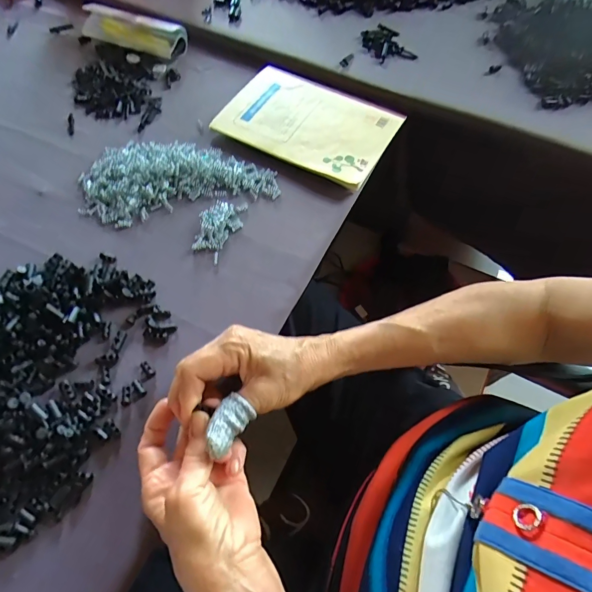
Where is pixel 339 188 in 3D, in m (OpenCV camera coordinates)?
(0.050, -0.124, 0.434)

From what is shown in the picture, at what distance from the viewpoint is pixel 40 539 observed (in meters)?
0.284

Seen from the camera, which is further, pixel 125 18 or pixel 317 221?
pixel 125 18

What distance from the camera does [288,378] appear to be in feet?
0.912

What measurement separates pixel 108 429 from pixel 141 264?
0.162m

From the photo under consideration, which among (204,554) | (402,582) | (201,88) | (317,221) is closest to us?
(204,554)

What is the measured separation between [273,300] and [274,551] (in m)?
0.304

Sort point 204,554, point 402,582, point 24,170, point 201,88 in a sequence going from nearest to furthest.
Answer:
point 204,554 < point 402,582 < point 24,170 < point 201,88

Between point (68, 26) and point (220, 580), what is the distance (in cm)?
77.9

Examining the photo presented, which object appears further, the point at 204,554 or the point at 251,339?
the point at 251,339

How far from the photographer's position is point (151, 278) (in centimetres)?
38.0

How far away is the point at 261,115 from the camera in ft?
1.575

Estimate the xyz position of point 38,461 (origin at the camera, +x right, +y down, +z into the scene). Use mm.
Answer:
(-203, 130, 296)

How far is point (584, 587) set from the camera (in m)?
0.174

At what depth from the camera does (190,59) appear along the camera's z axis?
1.841 feet

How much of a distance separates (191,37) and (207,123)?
18.6cm

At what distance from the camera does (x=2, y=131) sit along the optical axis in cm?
49.6

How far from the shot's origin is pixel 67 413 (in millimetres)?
318

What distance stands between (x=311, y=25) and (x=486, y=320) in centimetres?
52.4

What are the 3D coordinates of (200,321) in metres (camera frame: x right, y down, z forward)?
(-0.093, 0.024, 0.365)

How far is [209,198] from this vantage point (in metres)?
0.434

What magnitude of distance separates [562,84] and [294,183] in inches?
14.46

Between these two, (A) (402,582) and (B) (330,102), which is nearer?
(A) (402,582)
